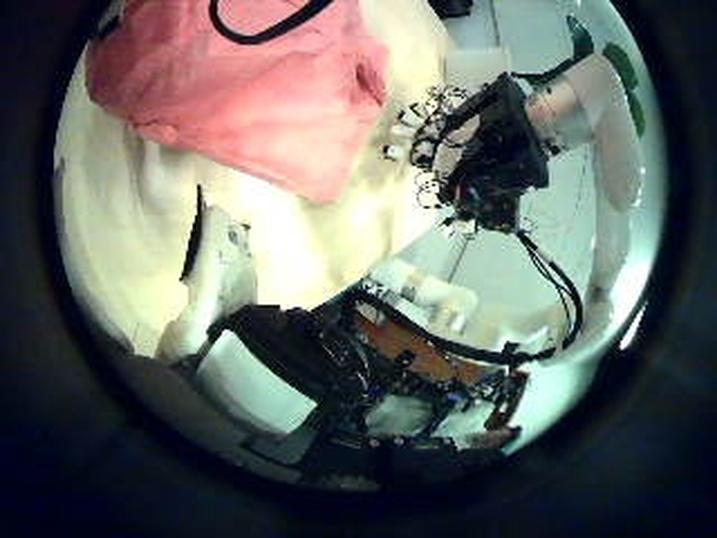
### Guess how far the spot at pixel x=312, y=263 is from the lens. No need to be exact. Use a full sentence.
Measured from the camera, the spot at pixel x=312, y=263 is 26 centimeters away.

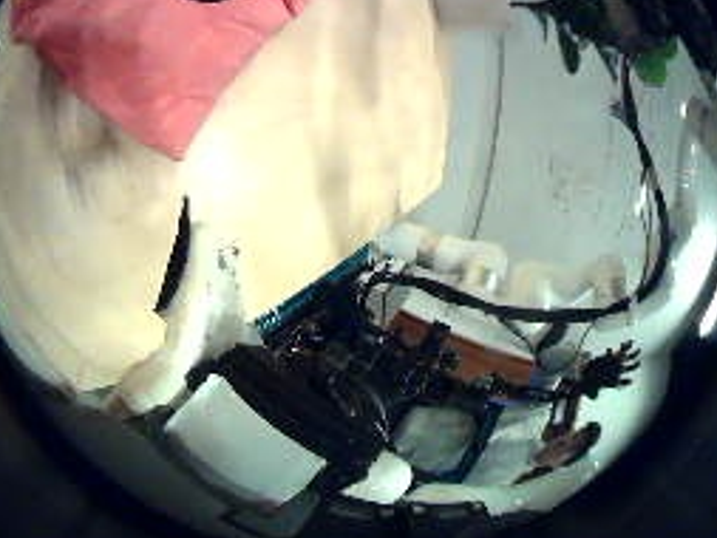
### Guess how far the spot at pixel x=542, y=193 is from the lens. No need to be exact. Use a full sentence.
Measured from the camera, the spot at pixel x=542, y=193 is 89 centimeters away.

